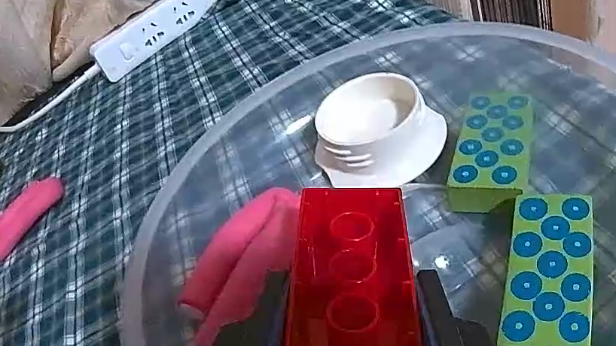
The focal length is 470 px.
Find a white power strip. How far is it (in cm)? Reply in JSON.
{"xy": [150, 29], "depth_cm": 44.6}
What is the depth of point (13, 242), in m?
0.268
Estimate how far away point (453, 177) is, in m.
0.179
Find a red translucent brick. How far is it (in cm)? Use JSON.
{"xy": [352, 342], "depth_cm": 10.1}
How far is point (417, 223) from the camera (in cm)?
18.7
